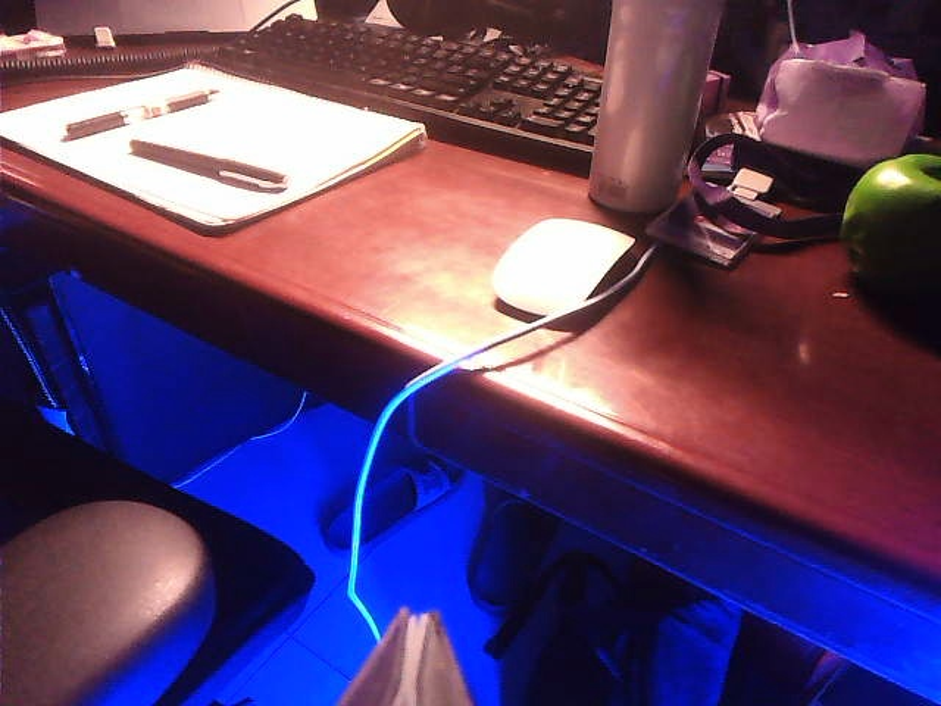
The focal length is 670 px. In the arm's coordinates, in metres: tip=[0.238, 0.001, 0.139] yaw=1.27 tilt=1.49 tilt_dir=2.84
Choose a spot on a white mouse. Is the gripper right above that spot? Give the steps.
White mouse: at (559, 265)
Where the gripper would land: below the image
Gap right in the image ≈ 0.051 m
Gap up in the image ≈ 0.287 m
Image right, in the arm's axes = (cos(yaw), sin(yaw)) = (cos(1.27), sin(1.27)) = (0.296, 0.955)
Image up, in the arm's axes = (-sin(yaw), cos(yaw)) = (-0.955, 0.296)
Move = gap right * image right + gap up * image up = 0.051 * (0.296, 0.955) + 0.287 * (-0.955, 0.296) = (-0.259, 0.134) m
Goal = tip + move = (0.238, 0.001) + (-0.259, 0.134) = (-0.021, 0.135) m
Distance to move = sqrt((-0.259)^2 + 0.134^2) = 0.292 m
Lined up (within 0.02 m)? 0.292 >= 0.02, so no
